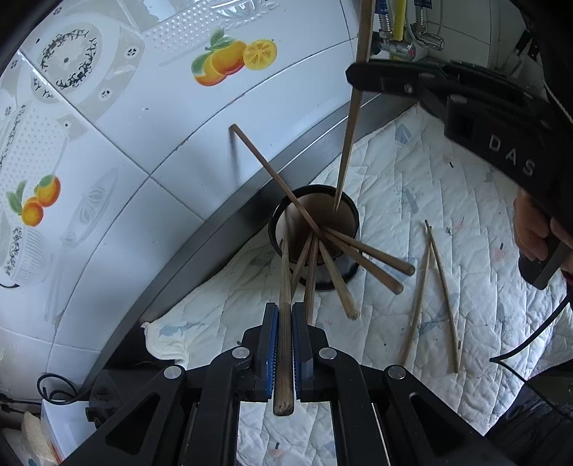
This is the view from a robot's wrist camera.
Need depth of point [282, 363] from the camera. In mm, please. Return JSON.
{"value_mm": 90}
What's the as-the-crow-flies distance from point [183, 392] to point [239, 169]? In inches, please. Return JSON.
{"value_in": 10.4}
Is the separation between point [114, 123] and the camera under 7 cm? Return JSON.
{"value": false}
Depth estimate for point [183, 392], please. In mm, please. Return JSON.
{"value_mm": 58}
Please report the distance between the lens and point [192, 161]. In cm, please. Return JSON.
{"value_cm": 23.0}
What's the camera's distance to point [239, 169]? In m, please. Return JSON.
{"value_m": 0.282}
